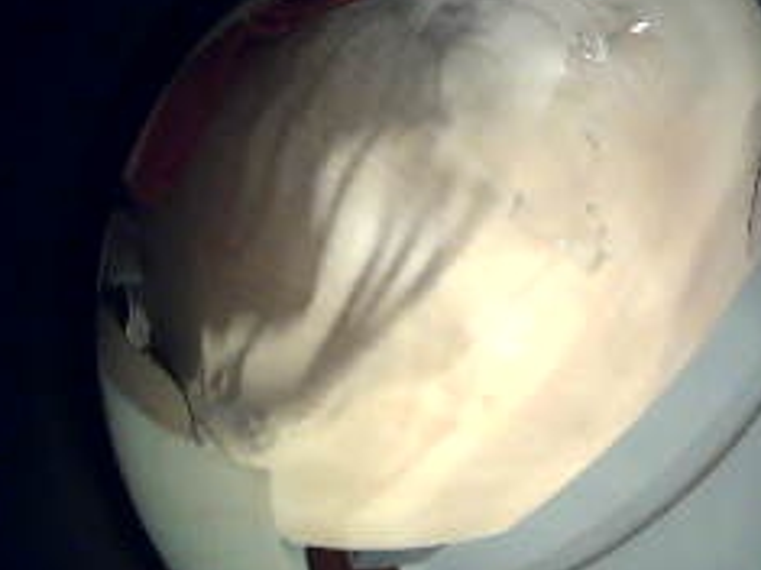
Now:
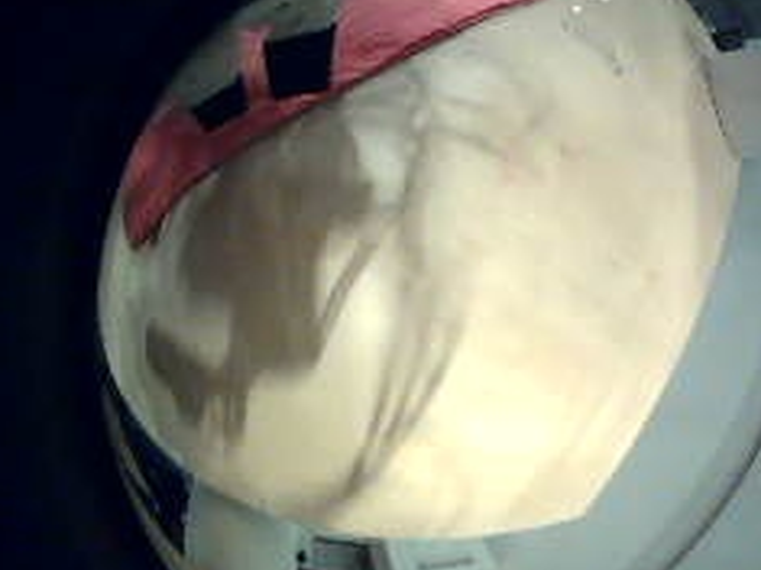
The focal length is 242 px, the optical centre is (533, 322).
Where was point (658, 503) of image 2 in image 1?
[588, 510]
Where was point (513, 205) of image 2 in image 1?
[434, 445]
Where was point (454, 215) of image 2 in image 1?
[388, 460]
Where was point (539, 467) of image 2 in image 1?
[464, 521]
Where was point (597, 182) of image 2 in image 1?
[524, 403]
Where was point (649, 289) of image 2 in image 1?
[574, 433]
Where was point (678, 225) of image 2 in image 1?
[628, 378]
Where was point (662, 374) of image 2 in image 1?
[585, 461]
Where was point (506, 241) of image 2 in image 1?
[431, 461]
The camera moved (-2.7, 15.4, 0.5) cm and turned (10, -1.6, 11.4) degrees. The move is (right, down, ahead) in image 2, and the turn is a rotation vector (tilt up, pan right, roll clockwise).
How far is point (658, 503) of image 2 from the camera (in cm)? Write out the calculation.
Match in image 1: (588, 510)
Lens distortion: too large to triangulate
Estimated depth: about 51.7 cm
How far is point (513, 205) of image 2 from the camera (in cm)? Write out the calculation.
Match in image 1: (434, 445)
Lens distortion: too large to triangulate
Estimated depth: about 10.5 cm
